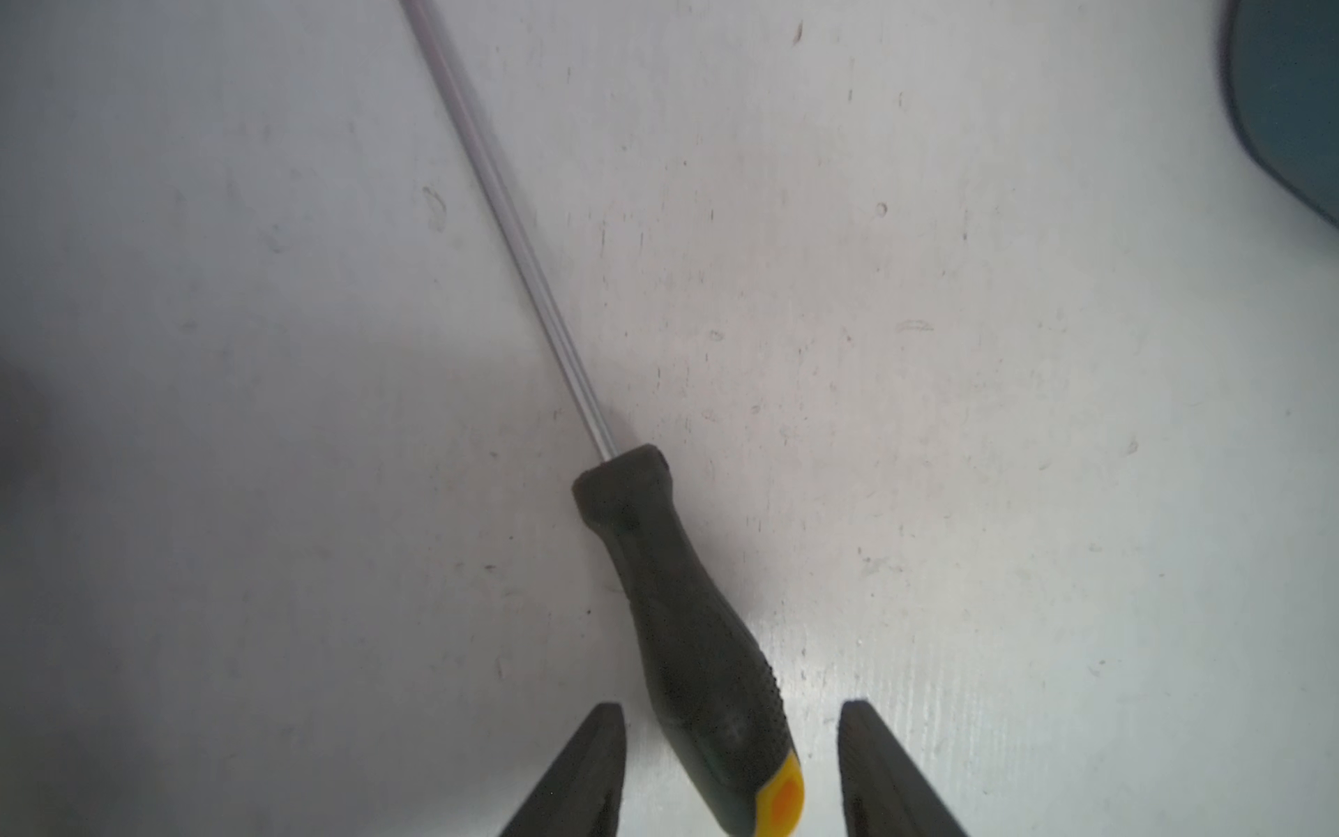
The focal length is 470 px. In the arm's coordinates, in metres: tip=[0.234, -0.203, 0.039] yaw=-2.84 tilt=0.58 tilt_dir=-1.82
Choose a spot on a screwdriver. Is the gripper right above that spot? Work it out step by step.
Screwdriver: pixel (625, 483)
Going straight down, the gripper lands at: (673, 661)
Error right in the image ~ -0.013 m
Error up in the image ~ 0.042 m
Image right, in the arm's axes = (cos(yaw), sin(yaw)) = (cos(-2.84), sin(-2.84)) = (-0.955, -0.297)
Image up, in the arm's axes = (-sin(yaw), cos(yaw)) = (0.297, -0.955)
Move = error right * image right + error up * image up = -0.013 * (-0.955, -0.297) + 0.042 * (0.297, -0.955) = (0.025, -0.036) m
Target = tip + move = (0.234, -0.203) + (0.025, -0.036) = (0.259, -0.239) m
Length of the move = sqrt(0.025**2 + (-0.036)**2) = 0.044 m
Lined up (within 0.02 m)? 0.044 >= 0.02, so no
